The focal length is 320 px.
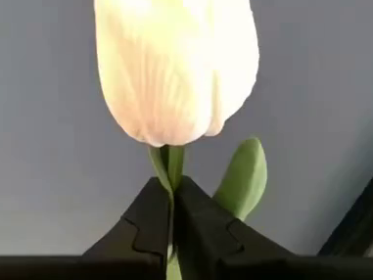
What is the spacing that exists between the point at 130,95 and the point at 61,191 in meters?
0.08

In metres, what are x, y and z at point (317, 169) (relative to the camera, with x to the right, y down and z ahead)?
(0.054, 0.012, 0.141)

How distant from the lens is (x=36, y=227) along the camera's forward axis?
0.14 metres

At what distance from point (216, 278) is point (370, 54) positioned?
0.10m

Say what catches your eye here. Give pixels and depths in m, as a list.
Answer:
- white tulip (176, 48): 0.073 m

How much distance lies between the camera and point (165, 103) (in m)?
0.08

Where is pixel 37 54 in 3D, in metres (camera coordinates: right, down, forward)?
(-0.057, -0.033, 0.113)

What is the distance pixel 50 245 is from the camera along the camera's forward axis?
0.487 feet

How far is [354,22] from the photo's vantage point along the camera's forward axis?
0.393ft

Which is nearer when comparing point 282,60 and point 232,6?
point 232,6

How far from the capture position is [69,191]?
13.6 centimetres

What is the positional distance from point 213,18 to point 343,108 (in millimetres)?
80

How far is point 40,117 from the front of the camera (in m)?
0.12

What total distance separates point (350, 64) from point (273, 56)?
29 millimetres

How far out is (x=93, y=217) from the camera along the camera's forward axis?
143 mm

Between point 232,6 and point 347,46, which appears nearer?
point 232,6

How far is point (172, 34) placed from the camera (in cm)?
7.2

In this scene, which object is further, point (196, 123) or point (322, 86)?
point (322, 86)
